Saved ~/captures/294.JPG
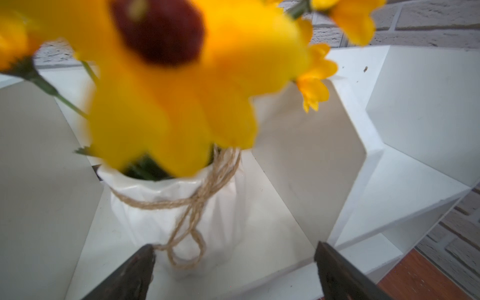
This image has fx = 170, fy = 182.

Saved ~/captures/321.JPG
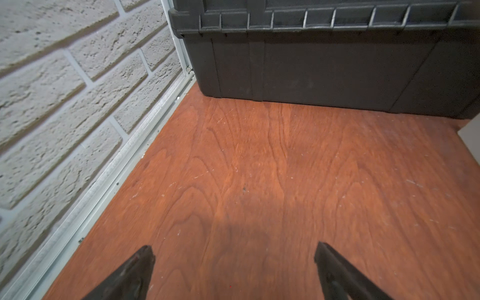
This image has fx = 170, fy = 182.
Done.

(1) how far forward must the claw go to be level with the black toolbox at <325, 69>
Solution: 15.6 cm
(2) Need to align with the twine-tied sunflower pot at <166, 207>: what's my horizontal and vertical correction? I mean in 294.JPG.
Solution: left by 3.9 cm; up by 2.1 cm
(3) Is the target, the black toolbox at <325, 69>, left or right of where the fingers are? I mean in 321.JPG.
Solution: right
